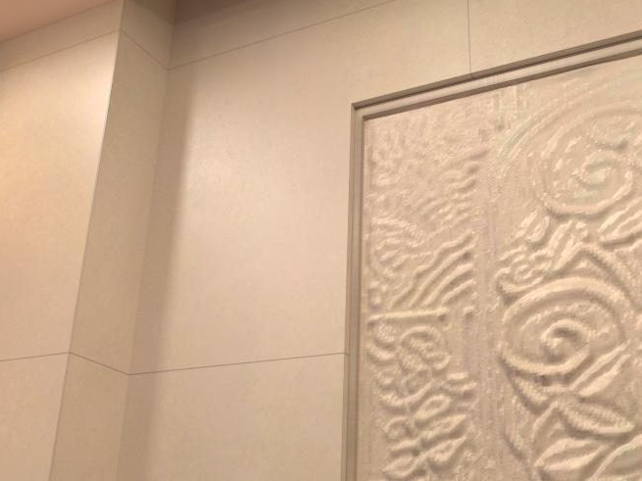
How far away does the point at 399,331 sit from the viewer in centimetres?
134

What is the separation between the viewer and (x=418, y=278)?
1.35 meters

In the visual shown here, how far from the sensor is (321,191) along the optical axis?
57.9 inches

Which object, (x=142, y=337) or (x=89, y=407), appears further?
(x=142, y=337)

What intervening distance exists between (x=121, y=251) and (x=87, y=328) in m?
0.17

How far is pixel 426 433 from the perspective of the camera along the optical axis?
125 cm

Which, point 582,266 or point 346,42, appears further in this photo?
point 346,42

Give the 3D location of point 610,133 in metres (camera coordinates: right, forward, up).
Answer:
(0.42, 1.29, 0.16)

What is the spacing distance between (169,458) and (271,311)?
0.29 meters

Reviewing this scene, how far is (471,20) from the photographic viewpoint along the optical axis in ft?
4.77

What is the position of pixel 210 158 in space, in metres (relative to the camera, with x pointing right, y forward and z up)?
(-0.21, 1.62, 0.15)

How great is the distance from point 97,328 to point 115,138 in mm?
360

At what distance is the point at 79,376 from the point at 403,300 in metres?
0.54

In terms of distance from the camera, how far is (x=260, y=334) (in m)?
1.42

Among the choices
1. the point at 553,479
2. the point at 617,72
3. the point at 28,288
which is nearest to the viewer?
the point at 553,479

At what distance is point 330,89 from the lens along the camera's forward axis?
60.8 inches

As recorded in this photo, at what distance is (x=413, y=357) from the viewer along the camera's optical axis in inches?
51.5

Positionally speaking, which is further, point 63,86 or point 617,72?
point 63,86

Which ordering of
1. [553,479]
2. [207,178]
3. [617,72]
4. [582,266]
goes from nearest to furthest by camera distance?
[553,479] → [582,266] → [617,72] → [207,178]

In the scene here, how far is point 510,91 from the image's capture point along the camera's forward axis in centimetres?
140

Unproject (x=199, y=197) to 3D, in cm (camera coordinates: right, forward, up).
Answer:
(-23, 160, 8)

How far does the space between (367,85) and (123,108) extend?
0.47 meters

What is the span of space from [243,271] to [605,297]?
592mm
